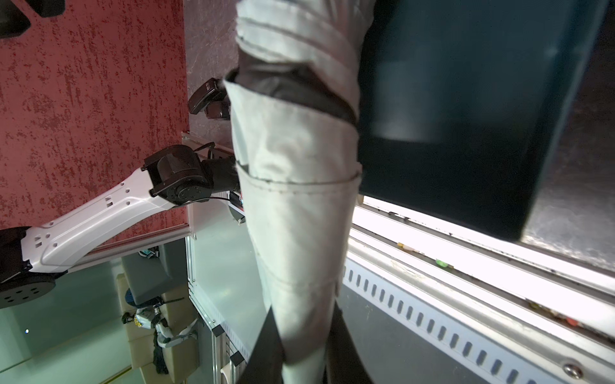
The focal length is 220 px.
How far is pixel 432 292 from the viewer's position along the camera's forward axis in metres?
0.228

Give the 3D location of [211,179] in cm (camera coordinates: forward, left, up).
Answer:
(37.9, 16.2, 1.4)

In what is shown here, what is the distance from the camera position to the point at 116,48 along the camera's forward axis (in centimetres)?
49.9

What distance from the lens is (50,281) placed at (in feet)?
1.032

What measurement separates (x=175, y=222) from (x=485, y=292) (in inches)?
30.32

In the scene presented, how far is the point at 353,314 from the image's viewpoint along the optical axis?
30.2 centimetres

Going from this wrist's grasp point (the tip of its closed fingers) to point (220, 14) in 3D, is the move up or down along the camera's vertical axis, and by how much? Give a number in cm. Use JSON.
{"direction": "up", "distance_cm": 36.9}

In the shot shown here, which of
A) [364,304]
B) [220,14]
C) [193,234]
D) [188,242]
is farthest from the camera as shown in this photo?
[188,242]

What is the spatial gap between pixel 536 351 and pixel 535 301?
0.134 ft

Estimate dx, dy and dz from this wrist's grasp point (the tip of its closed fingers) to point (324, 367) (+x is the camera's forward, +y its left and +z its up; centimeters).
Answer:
(-2.3, -0.7, -0.6)

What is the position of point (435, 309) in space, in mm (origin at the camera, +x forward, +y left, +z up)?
(228, -140, -121)

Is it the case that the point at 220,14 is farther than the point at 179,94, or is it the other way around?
the point at 179,94

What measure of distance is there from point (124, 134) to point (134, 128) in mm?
26

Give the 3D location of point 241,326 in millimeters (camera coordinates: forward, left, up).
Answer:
(553, 158, -332)

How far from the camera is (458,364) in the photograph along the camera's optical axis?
0.220 meters

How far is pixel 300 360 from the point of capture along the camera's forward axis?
0.230 feet

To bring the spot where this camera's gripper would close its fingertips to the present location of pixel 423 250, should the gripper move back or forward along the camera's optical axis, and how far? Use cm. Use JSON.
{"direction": "forward", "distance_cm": 13.4}

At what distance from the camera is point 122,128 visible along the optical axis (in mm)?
544

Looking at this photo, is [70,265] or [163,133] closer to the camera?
[70,265]

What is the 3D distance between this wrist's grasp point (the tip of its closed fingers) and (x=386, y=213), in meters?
0.188

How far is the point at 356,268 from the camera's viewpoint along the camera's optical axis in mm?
288

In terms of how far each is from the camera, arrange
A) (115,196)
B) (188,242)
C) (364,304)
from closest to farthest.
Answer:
(364,304)
(115,196)
(188,242)

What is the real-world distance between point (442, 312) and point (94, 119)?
29.35 inches

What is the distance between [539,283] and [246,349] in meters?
0.599

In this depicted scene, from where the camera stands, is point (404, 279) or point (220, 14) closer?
point (404, 279)

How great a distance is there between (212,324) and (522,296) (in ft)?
2.552

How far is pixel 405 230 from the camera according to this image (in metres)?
0.240
